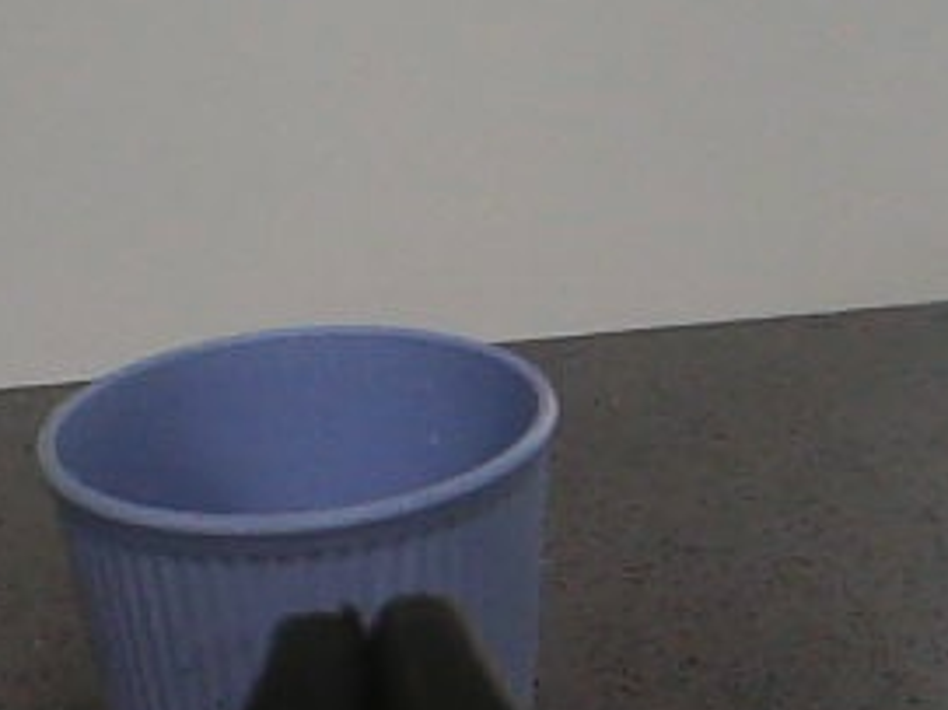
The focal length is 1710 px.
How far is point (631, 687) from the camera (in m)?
0.381
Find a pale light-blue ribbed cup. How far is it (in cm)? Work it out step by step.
Location: (299, 547)
Opposite edges: (84, 613), (547, 489)
Size in the image = sqrt((547 - 84)^2 + (613 - 489)^2) = 479 px
Real size ≈ 7.0 cm
Depth = focal length * real size / size in the image = 1710 * 7.0 / 479 = 25.0 cm
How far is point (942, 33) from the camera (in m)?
0.574
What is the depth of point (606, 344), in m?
0.579
